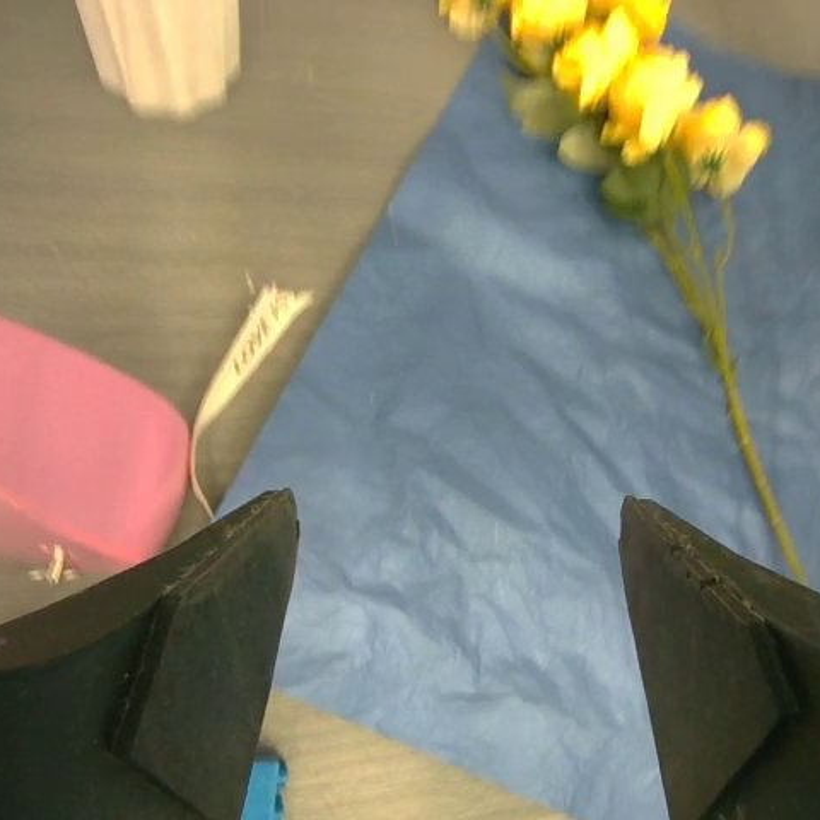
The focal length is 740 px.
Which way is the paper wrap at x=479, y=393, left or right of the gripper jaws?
Pretty sure it's right.
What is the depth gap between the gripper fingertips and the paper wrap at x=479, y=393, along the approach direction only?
Roughly 20.4 centimetres.
